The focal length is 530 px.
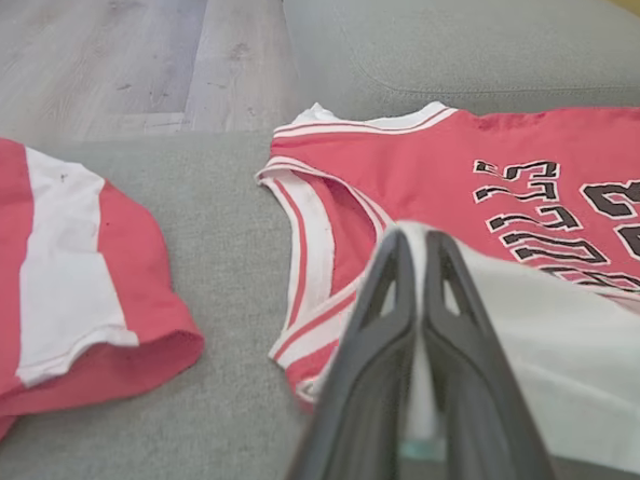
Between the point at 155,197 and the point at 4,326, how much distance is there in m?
0.125

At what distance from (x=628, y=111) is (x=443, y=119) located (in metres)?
0.181

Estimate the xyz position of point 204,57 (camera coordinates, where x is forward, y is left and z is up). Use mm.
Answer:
(1485, 310, 499)

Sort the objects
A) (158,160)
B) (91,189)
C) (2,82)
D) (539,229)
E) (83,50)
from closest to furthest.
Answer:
1. (539,229)
2. (91,189)
3. (158,160)
4. (2,82)
5. (83,50)

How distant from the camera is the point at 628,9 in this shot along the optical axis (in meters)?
0.895

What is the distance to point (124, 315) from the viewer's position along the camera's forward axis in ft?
0.816

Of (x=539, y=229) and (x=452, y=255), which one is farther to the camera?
(x=539, y=229)

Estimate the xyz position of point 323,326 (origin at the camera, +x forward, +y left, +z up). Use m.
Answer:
(0.247, -0.002, -0.039)

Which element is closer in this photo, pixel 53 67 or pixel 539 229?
pixel 539 229

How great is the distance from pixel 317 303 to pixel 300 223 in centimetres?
6.6

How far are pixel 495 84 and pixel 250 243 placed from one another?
0.422m

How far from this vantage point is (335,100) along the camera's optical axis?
0.694 meters

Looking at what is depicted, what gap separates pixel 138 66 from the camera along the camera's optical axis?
4.721 ft

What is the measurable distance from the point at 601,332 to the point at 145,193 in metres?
0.295

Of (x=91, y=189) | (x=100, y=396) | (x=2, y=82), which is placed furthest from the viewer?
(x=2, y=82)

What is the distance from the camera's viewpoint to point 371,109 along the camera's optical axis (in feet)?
2.020

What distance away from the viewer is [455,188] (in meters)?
0.344

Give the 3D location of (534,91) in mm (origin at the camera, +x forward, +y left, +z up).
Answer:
(598, -258, 181)

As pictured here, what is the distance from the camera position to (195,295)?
279mm

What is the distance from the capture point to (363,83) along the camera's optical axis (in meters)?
0.629

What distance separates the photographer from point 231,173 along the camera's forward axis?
374 mm

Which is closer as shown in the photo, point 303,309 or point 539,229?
point 303,309

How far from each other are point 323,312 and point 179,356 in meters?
0.064
